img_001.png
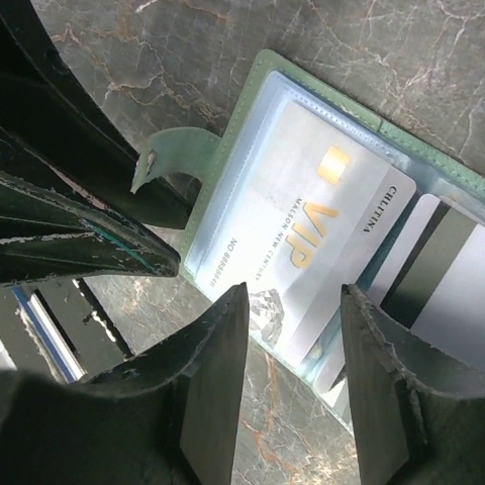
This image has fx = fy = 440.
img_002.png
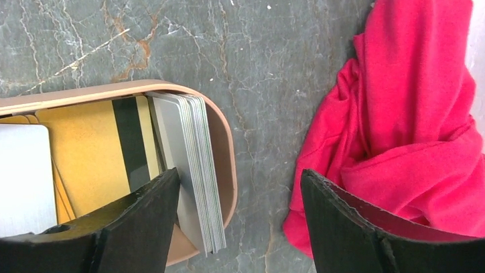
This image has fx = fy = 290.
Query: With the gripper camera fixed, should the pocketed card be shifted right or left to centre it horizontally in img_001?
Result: left
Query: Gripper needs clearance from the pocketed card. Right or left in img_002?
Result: right
